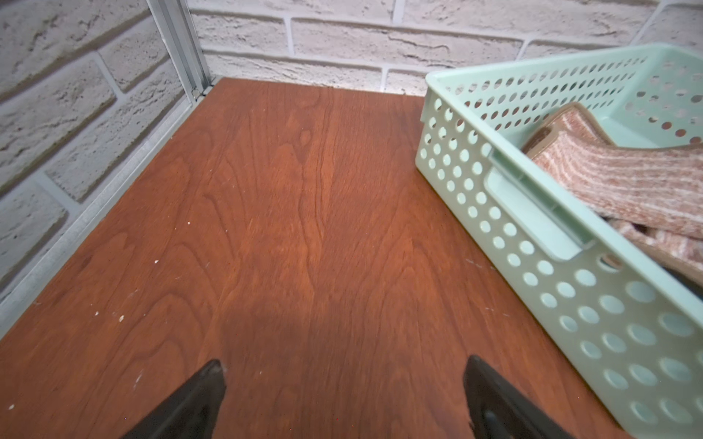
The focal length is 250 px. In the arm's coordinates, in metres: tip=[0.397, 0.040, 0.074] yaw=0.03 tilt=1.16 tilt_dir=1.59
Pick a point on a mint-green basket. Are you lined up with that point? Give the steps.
Mint-green basket: at (621, 319)
Where the gripper would land, going straight down: (342, 390)
Offset right in the picture ~ 0.133 m
Offset up in the picture ~ 0.020 m
Picture right, in the arm's axes = (cos(yaw), sin(yaw)) = (cos(0.03), sin(0.03)) = (1.000, 0.030)
Picture up, in the arm's axes = (-sin(yaw), cos(yaw)) = (-0.030, 1.000)
Move = offset right * picture right + offset up * picture up = 0.133 * (1.000, 0.030) + 0.020 * (-0.030, 1.000) = (0.132, 0.024) m
Target = tip + move = (0.397, 0.040) + (0.132, 0.024) = (0.529, 0.064) m
Length of the move = sqrt(0.132**2 + 0.024**2) = 0.134 m
Lined up (within 0.02 m)? 0.134 >= 0.02, so no
